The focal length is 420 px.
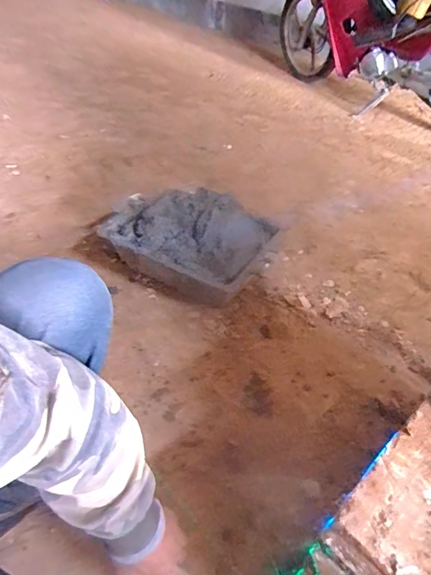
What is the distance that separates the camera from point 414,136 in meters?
2.19

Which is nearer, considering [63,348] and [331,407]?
[63,348]

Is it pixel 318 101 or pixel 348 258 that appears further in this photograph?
pixel 318 101

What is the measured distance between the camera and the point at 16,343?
0.34 m

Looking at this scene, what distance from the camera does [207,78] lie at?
8.216ft

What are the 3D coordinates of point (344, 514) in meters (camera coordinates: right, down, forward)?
(0.119, 0.207, 0.362)

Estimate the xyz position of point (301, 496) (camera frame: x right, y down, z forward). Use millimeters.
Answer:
(157, 380, 728)

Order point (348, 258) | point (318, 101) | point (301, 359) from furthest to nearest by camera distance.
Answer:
point (318, 101)
point (348, 258)
point (301, 359)

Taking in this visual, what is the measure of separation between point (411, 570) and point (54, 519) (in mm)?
589

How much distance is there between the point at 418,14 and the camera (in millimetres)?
1965

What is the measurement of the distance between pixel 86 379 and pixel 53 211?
1121 millimetres

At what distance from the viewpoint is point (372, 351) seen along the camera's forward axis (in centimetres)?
101.8

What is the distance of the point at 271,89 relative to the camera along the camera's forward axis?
2.49m

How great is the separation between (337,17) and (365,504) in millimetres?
2649

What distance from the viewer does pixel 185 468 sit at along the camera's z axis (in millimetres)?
779

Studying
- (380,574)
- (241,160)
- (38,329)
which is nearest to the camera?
(380,574)

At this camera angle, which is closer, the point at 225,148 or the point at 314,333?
the point at 314,333

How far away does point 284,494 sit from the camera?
73.5 centimetres

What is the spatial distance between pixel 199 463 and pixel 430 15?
2232 mm

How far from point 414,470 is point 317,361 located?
0.58 m

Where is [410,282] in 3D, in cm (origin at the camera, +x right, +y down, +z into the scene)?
(60.4, -1.4, 124.2)

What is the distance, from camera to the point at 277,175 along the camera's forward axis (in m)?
1.75

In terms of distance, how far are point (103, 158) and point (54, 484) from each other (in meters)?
1.49
